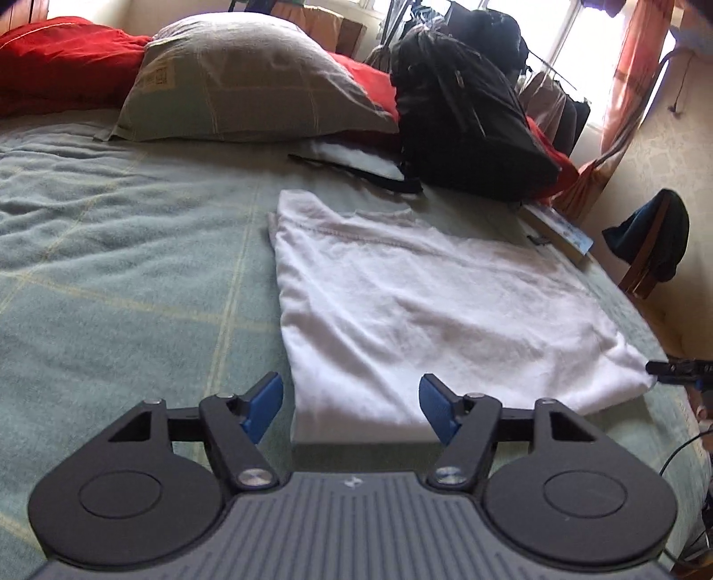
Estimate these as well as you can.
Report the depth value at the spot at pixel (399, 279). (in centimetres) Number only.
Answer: 27.8
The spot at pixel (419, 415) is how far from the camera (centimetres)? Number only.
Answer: 17.1
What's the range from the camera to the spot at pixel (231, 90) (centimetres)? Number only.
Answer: 38.5
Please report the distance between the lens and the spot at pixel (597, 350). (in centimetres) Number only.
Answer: 30.8
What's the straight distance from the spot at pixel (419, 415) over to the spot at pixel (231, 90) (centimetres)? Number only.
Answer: 47.0
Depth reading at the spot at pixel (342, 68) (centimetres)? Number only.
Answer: 51.9
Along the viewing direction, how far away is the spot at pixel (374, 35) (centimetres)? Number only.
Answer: 153.5
